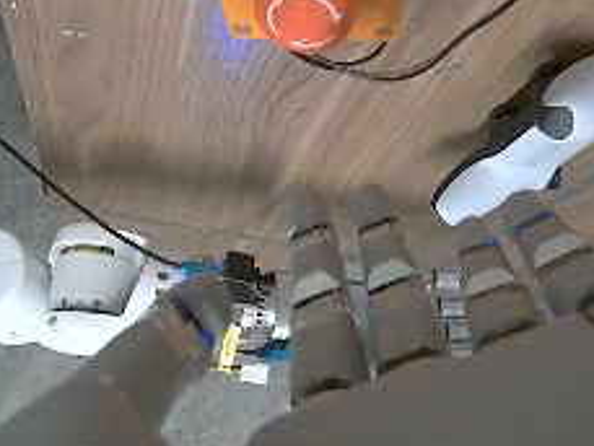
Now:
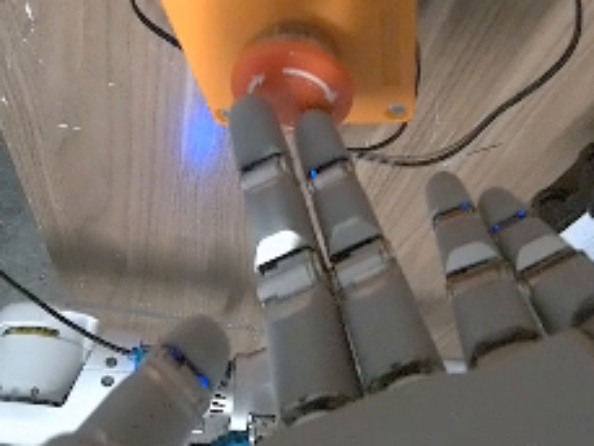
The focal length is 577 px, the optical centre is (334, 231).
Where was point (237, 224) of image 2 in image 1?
[224, 129]
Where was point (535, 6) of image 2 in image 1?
out of view
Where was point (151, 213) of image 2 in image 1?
[144, 119]
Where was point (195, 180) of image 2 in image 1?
[189, 87]
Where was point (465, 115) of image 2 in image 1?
[436, 36]
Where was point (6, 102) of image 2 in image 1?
[16, 8]
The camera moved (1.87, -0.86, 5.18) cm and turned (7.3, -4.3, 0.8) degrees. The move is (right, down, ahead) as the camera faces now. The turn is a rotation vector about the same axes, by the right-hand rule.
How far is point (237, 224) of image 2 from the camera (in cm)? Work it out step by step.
In image 1: (224, 129)
Lens distortion: small, but non-square pixels can throw off triangulation
Depth ≈ 44.0 cm
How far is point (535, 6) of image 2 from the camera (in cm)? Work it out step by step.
In image 1: out of view, so can't triangulate
Depth ≈ 24.9 cm
